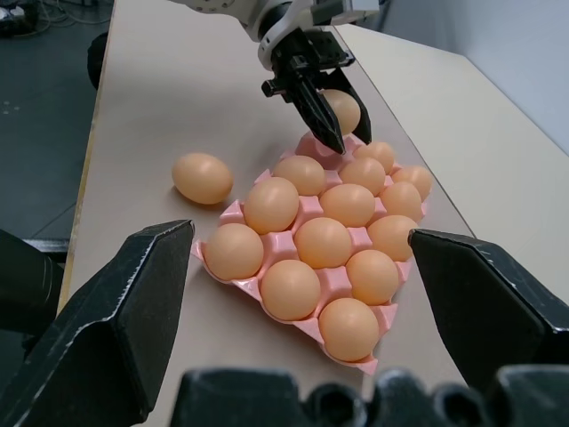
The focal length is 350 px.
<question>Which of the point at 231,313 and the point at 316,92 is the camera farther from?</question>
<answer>the point at 316,92</answer>
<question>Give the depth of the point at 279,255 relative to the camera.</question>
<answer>approximately 24.2 centimetres</answer>
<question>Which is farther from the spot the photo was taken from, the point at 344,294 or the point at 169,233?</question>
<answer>the point at 344,294</answer>
